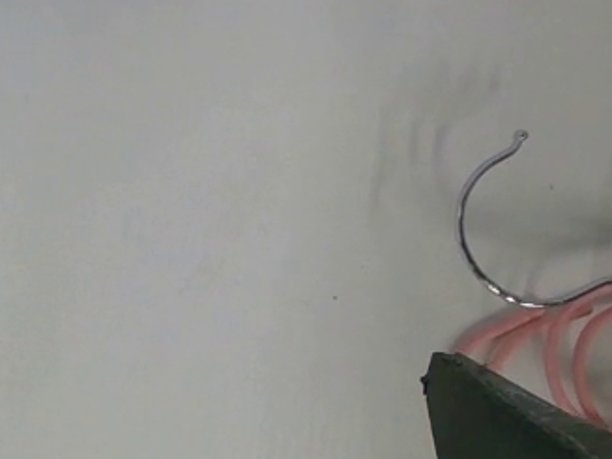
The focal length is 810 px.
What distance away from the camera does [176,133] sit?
276 mm

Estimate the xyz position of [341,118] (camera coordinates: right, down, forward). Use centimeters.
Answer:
(1.1, -3.8, 29.0)

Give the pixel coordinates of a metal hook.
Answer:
[461,225]

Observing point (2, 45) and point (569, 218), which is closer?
point (2, 45)

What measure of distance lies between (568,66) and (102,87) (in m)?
0.169

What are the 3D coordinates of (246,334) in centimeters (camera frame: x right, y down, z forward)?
(-2.1, 3.6, 27.2)

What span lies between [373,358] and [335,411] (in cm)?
2.2

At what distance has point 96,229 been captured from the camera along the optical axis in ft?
0.870

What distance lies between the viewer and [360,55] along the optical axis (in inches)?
11.60

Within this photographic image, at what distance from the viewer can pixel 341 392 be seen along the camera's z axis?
10.90 inches

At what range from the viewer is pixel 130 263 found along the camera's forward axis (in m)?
0.266

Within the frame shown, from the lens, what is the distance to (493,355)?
29.1cm

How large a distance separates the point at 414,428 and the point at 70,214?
0.139 m

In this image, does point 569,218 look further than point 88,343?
Yes

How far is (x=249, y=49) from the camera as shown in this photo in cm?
28.6

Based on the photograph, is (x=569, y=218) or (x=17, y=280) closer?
(x=17, y=280)

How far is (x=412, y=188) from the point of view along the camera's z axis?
0.959 feet

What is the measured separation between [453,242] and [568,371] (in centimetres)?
6.1
